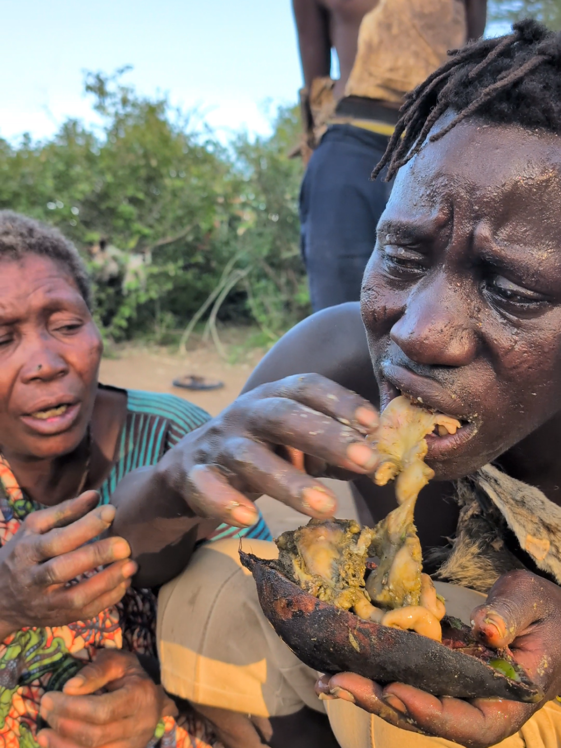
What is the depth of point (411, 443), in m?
0.39
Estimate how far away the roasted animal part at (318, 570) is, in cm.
39.3
